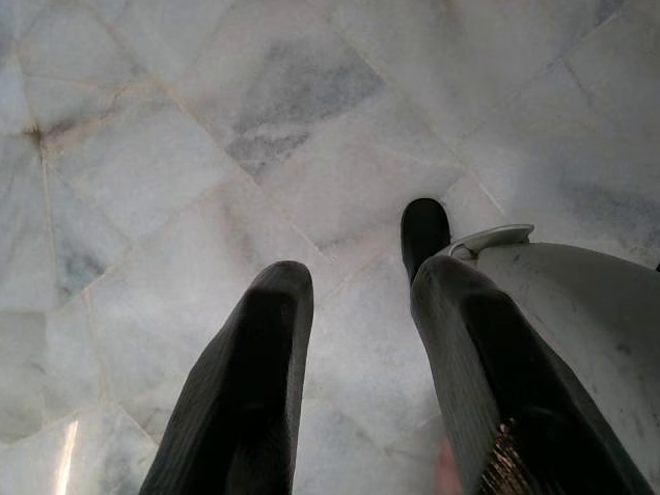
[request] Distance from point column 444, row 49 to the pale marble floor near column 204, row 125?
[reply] 39.4 centimeters
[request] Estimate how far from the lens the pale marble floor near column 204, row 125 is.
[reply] 69.4 centimeters
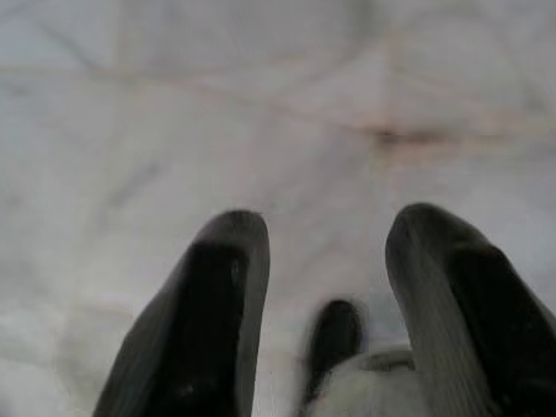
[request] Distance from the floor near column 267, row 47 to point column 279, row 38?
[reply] 2.5 centimeters
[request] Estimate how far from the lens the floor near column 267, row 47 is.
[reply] 80.4 centimeters
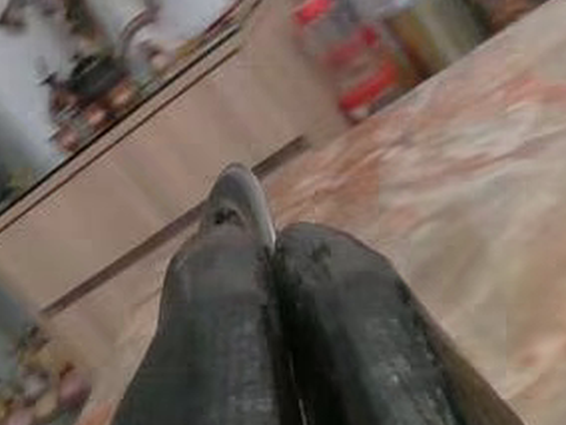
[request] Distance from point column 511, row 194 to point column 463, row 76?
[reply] 32.2 centimeters
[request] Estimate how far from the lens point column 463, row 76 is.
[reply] 88.6 centimeters
